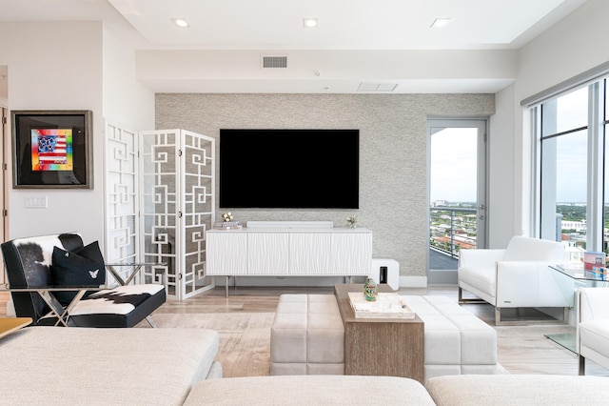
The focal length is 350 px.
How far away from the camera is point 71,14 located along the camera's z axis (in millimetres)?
3252

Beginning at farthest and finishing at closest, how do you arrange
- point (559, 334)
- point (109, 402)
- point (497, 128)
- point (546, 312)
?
1. point (497, 128)
2. point (546, 312)
3. point (559, 334)
4. point (109, 402)

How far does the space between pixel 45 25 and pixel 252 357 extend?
364cm

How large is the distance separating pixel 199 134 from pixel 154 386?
11.3ft

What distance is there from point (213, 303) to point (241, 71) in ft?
8.57

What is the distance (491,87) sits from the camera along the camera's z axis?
4250mm

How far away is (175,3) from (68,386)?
2.82 m

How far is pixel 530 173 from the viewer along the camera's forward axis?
3916 mm

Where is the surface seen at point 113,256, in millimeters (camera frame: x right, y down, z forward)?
(-1949, 549, 3570)

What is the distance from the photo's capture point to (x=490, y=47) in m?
3.90

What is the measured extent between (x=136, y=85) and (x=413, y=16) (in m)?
3.06

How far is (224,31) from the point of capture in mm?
3398

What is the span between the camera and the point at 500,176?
4.33 metres

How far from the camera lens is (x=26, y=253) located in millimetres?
2479

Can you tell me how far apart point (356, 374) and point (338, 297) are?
64cm

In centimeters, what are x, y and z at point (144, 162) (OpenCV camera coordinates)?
(-187, -47, 408)

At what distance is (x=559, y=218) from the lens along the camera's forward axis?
3533 millimetres

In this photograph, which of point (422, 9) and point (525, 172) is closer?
point (422, 9)

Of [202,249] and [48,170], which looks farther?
[202,249]

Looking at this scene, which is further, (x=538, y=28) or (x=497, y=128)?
(x=497, y=128)

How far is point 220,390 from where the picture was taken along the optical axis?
1096mm

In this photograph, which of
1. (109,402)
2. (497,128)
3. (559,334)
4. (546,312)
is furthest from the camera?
(497,128)

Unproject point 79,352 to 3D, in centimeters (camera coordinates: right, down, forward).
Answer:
(-89, 59, 138)
